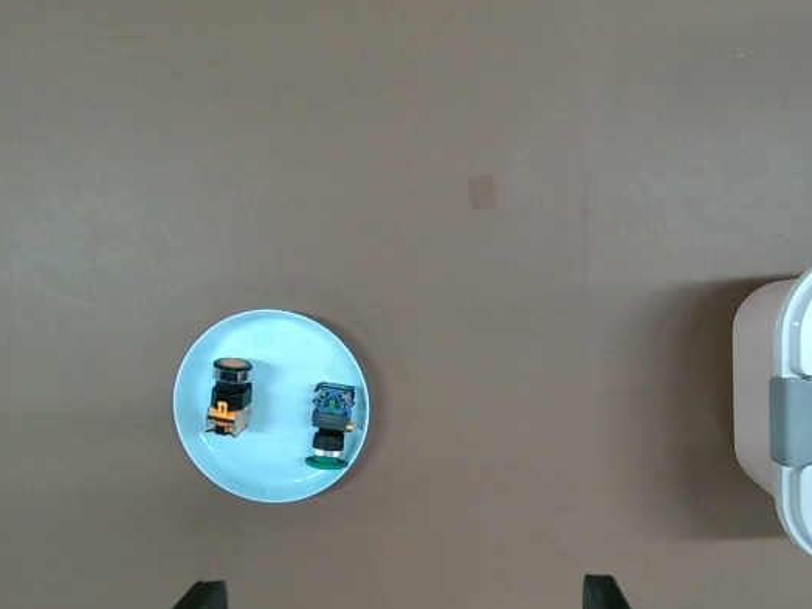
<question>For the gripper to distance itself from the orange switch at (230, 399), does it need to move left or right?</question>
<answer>Right</answer>
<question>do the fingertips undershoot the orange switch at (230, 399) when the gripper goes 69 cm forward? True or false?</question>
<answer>False</answer>
